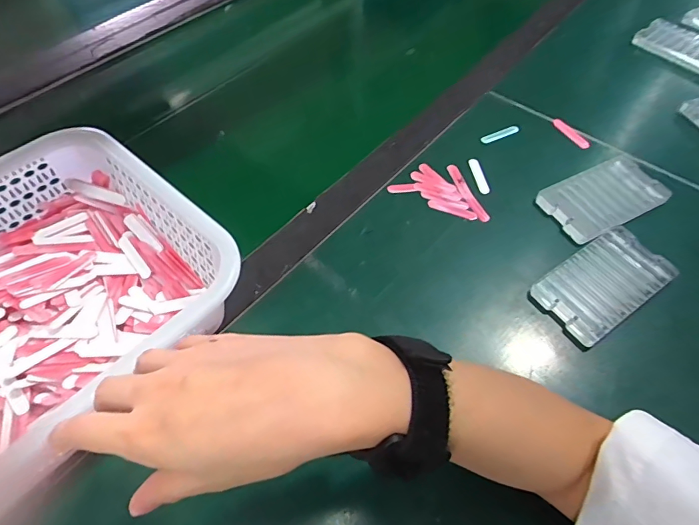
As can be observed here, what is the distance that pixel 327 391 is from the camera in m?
0.16

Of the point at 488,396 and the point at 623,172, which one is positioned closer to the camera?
the point at 488,396

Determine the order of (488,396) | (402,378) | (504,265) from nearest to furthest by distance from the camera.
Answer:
(402,378) → (488,396) → (504,265)

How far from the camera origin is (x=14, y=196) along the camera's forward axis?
394mm

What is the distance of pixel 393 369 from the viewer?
0.18 meters

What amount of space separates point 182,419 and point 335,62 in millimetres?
2006

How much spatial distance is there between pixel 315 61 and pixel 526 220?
182.5cm

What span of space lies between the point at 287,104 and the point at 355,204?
2053 millimetres

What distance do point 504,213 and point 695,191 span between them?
17.1 centimetres

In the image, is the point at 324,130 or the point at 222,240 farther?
the point at 324,130

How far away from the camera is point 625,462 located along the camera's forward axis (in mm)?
216

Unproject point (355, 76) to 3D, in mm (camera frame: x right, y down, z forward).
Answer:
(29, -843, 1964)

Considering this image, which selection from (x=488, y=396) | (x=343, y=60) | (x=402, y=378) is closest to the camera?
(x=402, y=378)

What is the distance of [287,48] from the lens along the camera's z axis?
6.470 ft

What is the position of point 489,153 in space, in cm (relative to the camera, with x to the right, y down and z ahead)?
(15.3, -11.9, 47.1)

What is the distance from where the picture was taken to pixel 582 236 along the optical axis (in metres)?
0.39

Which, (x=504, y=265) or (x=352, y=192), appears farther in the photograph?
(x=352, y=192)

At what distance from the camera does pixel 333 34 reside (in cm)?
180.3

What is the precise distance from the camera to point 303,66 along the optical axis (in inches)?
81.25

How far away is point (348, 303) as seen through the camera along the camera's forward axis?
14.93 inches

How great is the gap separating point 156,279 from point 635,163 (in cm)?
45.9

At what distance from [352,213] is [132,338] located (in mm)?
228

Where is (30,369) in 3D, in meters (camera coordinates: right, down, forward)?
(-0.236, 0.079, 0.320)
